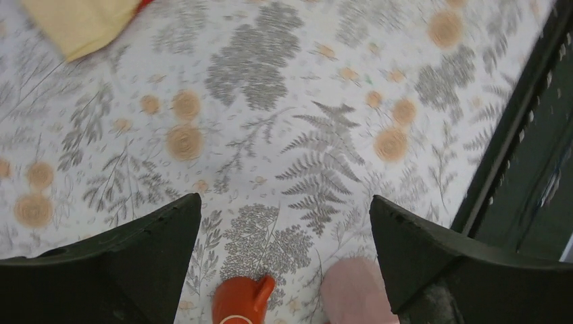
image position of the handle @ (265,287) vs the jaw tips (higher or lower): Lower
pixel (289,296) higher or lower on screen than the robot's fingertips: Lower
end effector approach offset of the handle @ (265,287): 0.02 meters
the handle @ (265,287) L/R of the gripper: Left
